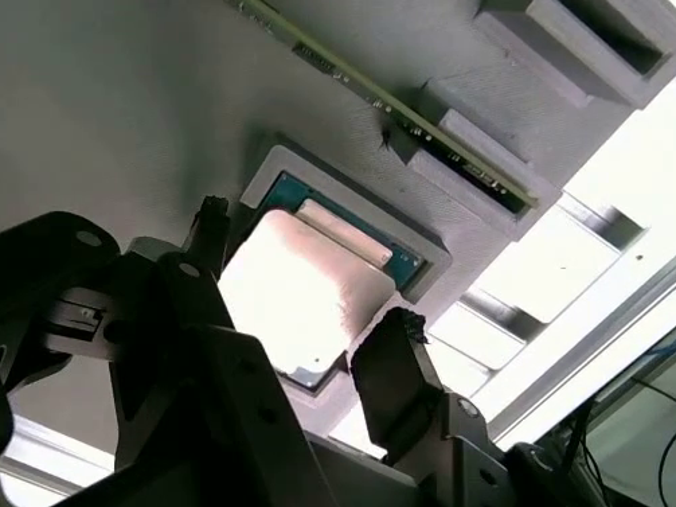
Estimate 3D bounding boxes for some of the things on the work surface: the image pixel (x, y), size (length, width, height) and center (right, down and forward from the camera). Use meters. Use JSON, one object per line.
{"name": "gray plastic block", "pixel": [514, 226], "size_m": [0.037, 0.015, 0.029], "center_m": [0.031, -0.022, 0.142]}

